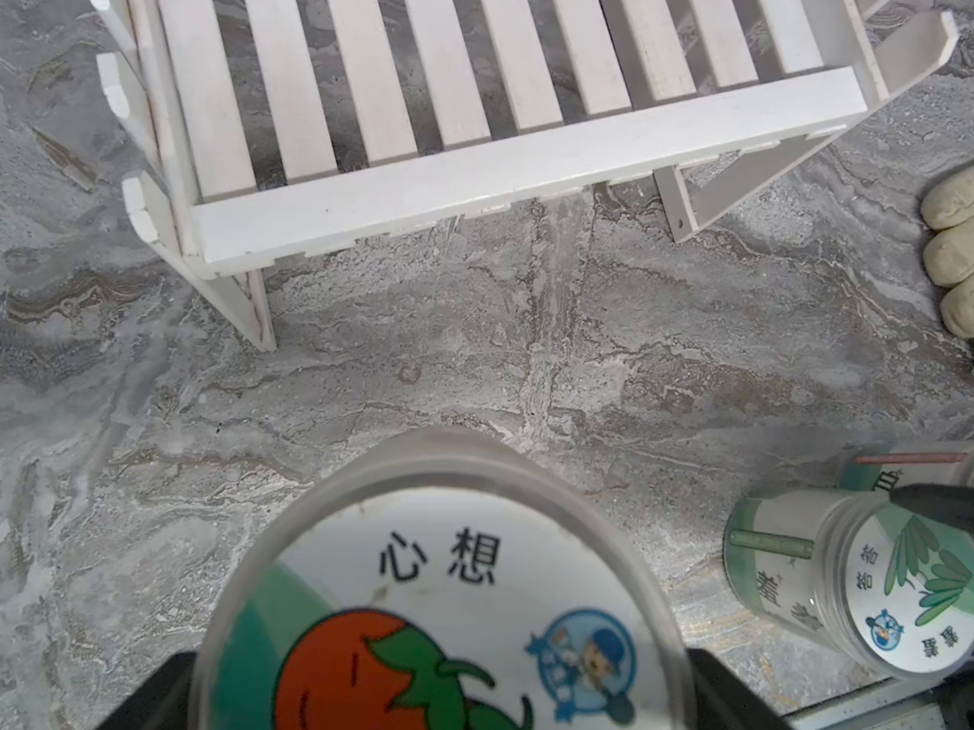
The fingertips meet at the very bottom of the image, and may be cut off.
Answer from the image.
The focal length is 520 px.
Input: Figure out whether the leaf-printed lid at column 916, row 582 lies left or right of the hand.
Output: right
Input: Quick check: fingertips to the leaf-printed lid at column 916, row 582, along the approach axis, how far, in millimeters?
Output: 122
